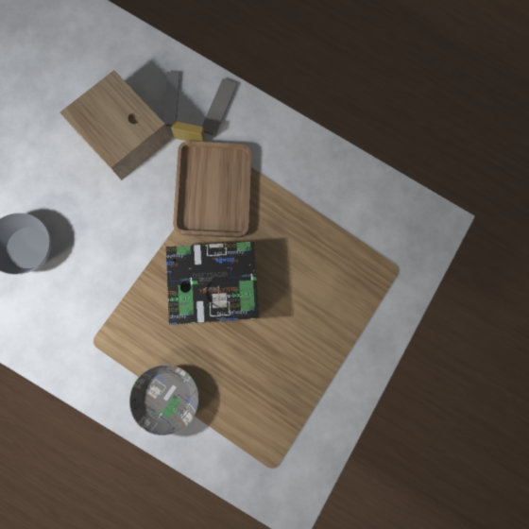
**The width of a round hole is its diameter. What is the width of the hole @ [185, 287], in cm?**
2

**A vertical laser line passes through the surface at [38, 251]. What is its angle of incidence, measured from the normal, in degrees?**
0

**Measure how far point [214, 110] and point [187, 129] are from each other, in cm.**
8

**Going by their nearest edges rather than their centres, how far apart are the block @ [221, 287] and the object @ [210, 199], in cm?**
2

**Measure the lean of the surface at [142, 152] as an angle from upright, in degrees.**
0

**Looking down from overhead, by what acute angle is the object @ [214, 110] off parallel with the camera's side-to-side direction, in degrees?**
69

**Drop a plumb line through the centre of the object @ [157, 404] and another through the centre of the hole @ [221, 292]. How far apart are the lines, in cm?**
20

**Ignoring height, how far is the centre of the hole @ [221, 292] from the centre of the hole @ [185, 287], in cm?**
6

